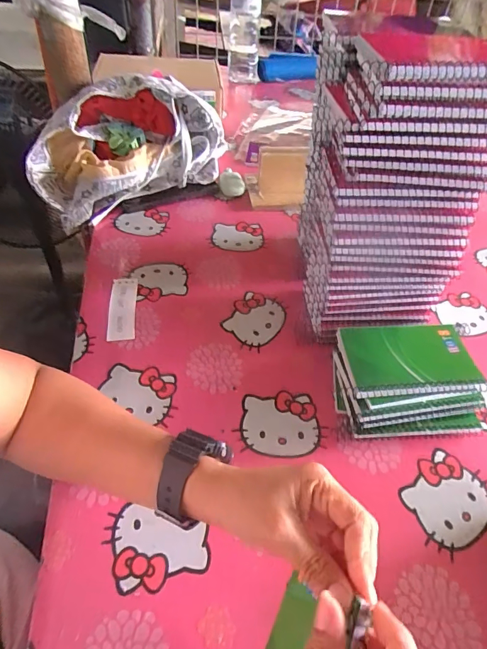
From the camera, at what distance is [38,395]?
1.154 feet

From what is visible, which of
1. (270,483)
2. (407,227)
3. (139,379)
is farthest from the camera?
(139,379)

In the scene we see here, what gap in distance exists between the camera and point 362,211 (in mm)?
383

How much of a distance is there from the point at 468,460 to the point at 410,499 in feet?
0.253

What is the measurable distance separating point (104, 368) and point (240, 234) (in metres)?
0.299

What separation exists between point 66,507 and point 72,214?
427mm

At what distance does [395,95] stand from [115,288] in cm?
38.2

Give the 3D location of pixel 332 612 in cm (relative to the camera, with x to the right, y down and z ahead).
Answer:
(4.5, 14.6, 21.0)

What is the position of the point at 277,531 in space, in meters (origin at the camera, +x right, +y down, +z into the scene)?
(0.020, 0.122, 0.244)

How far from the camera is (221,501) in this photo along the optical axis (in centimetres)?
27.0

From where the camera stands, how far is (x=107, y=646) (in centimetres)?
29.7

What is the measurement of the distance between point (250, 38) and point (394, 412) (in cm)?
103.9

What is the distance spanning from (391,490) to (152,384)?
25.9 cm

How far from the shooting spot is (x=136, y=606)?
0.312 meters

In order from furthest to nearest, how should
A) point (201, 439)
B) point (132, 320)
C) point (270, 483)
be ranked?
point (132, 320)
point (201, 439)
point (270, 483)

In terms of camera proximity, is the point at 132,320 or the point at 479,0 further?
the point at 479,0

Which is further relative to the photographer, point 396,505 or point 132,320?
point 132,320

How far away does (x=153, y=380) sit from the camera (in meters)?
0.448

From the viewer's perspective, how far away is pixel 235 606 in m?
0.316

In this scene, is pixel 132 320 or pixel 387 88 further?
pixel 132 320

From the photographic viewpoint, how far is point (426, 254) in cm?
40.8

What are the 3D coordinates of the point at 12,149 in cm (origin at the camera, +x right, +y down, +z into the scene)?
(-53.1, -40.3, 95.1)

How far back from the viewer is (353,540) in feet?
0.781
